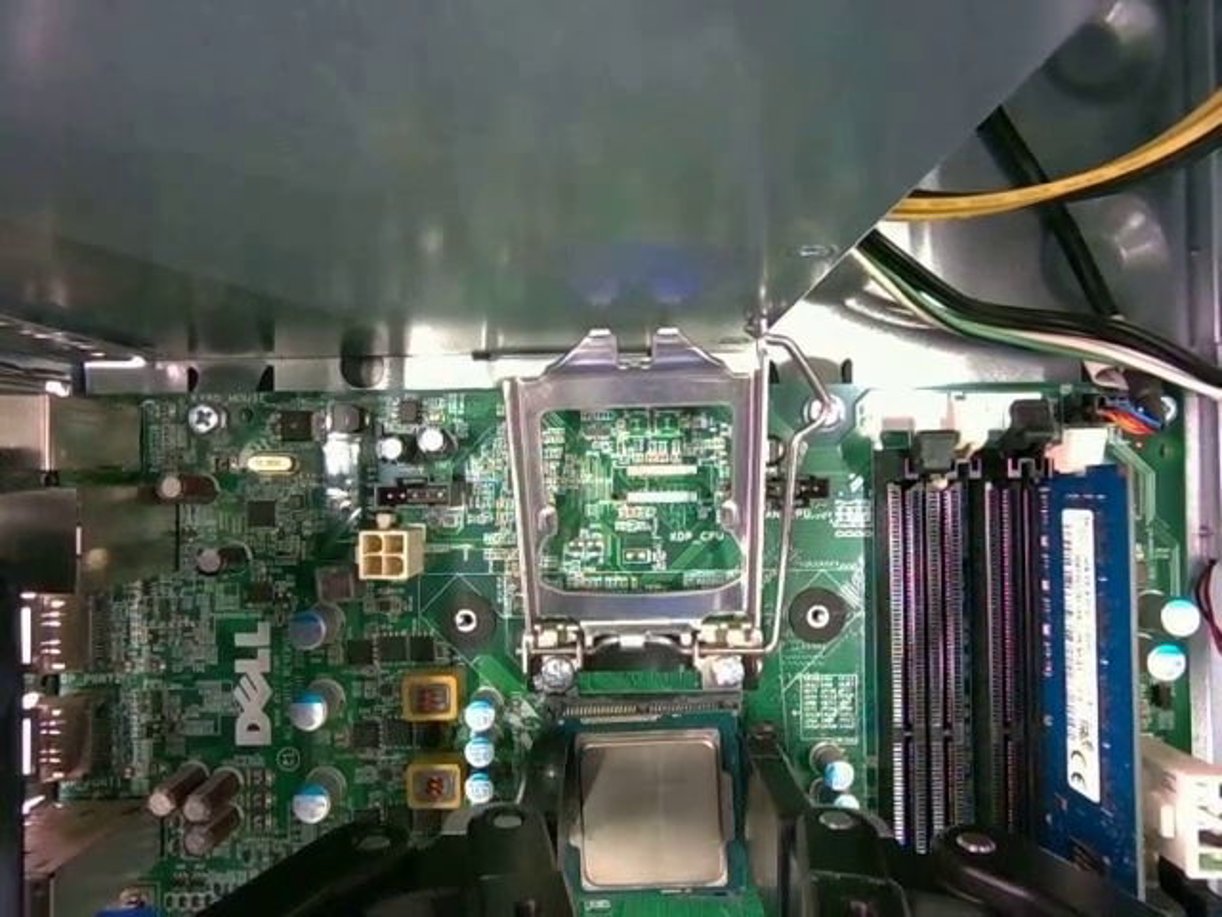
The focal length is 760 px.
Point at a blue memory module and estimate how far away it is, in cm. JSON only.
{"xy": [1081, 810], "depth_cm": 14.1}
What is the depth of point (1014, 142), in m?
0.170
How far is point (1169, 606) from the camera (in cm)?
15.3
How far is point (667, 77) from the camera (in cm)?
5.3
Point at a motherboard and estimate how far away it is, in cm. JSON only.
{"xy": [632, 499], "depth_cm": 16.2}
